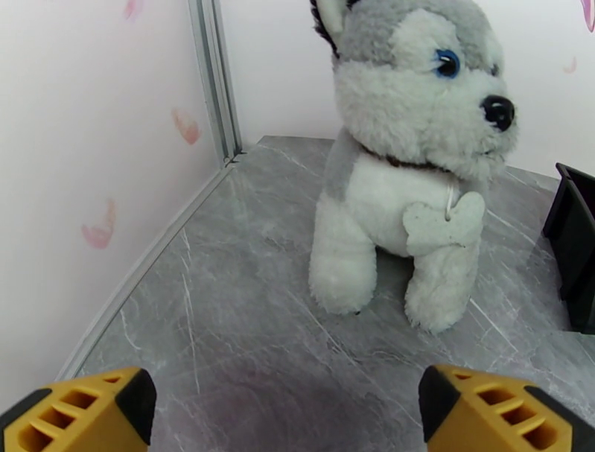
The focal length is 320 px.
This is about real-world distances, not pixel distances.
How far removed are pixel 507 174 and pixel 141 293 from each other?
0.477m

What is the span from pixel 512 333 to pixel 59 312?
0.408 m

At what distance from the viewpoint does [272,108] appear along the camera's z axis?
1.495 feet

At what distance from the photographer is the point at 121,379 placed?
74 mm

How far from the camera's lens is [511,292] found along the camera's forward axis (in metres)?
0.219

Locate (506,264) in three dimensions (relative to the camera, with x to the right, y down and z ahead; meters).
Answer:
(0.198, 0.035, 0.243)

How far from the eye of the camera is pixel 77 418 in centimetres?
5.0

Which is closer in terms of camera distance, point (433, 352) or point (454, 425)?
point (454, 425)

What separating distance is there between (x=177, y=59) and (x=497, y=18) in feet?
1.432

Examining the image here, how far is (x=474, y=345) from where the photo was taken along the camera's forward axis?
7.41 inches

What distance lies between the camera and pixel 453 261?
0.177 meters

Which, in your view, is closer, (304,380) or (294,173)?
(304,380)

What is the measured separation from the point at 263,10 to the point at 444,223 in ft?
1.257

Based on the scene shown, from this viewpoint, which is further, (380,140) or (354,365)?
(354,365)

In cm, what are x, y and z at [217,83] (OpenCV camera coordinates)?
(-11.9, -21.7, 42.7)

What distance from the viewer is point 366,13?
0.114 meters

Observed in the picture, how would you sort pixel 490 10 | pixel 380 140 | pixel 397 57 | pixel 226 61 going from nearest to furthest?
pixel 397 57 → pixel 380 140 → pixel 490 10 → pixel 226 61

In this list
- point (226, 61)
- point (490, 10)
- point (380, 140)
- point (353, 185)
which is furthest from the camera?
point (226, 61)

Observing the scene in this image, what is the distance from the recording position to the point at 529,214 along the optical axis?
0.296m

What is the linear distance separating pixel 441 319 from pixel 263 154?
32.9 centimetres

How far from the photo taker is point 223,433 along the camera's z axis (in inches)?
6.16

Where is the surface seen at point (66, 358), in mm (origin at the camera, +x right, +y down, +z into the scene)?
(-233, 133, 226)

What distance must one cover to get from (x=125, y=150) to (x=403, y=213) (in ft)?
0.977
